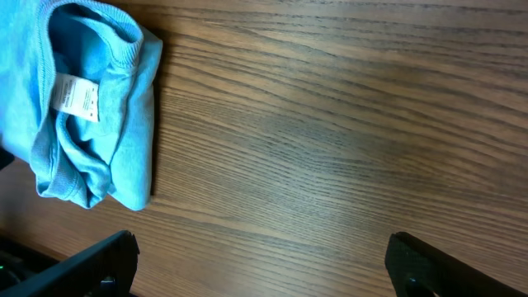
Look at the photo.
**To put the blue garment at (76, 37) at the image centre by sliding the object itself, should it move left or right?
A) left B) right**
B) right

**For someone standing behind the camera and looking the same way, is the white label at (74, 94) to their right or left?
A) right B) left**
B) left

